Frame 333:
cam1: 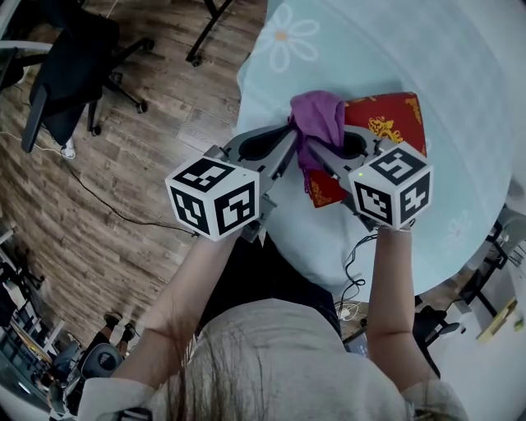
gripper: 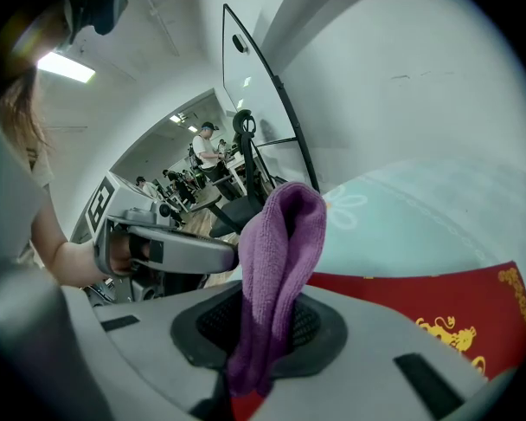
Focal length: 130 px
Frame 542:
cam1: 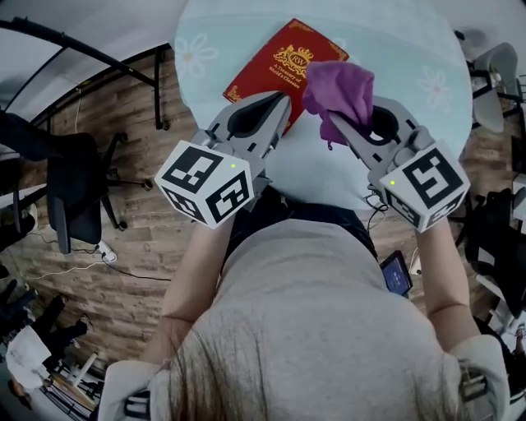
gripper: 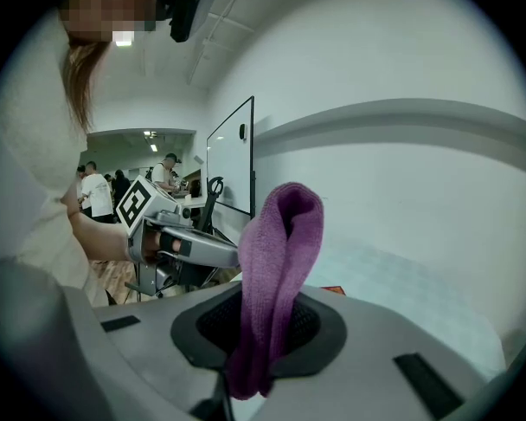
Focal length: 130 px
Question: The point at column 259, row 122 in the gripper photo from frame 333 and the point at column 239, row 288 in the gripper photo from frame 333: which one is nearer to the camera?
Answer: The point at column 239, row 288 in the gripper photo from frame 333

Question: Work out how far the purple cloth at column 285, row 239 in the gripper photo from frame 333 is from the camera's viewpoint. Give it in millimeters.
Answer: 85 millimetres

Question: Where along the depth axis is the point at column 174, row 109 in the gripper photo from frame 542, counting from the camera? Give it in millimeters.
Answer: 1728 millimetres

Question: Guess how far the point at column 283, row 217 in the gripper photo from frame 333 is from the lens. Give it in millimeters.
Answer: 92 millimetres

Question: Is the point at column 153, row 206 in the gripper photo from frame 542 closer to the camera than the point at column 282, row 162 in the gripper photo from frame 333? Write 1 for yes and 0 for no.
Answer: 1

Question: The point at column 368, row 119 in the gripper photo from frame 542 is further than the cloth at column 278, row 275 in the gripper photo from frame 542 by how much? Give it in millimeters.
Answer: 425 millimetres

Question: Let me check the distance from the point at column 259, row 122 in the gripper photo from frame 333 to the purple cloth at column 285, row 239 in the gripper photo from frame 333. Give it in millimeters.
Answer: 1102 millimetres

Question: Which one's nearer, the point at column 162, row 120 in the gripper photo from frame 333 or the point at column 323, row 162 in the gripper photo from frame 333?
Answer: The point at column 323, row 162 in the gripper photo from frame 333

